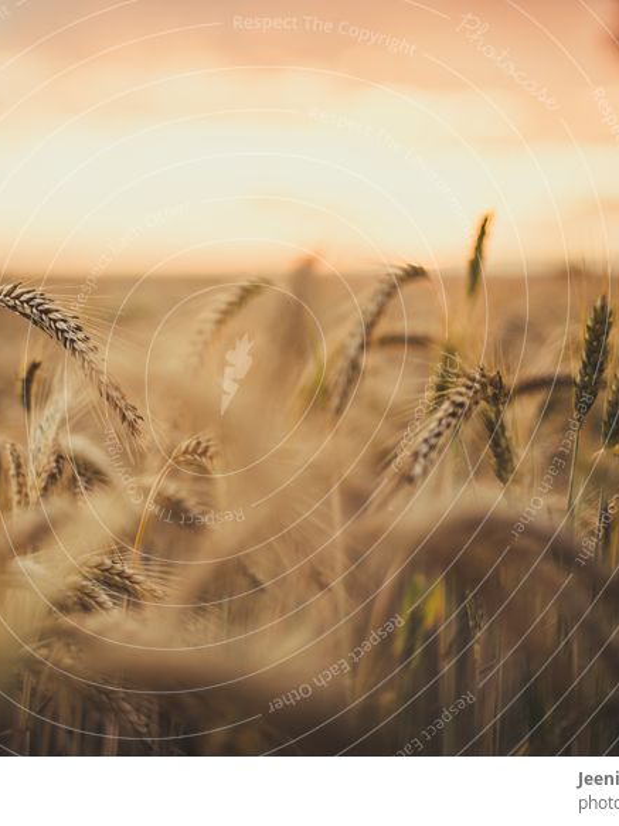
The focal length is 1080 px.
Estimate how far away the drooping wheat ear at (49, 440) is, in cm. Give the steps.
Endpoints: (63, 385), (33, 497)
Physical span ≈ 6.0 cm
Span in the image = √((63 - 33)² + (497 - 385)²) = 116 px
Depth = focal length × physical span / span in the image = 1080 × 6.0 / 116 = 55.9 cm
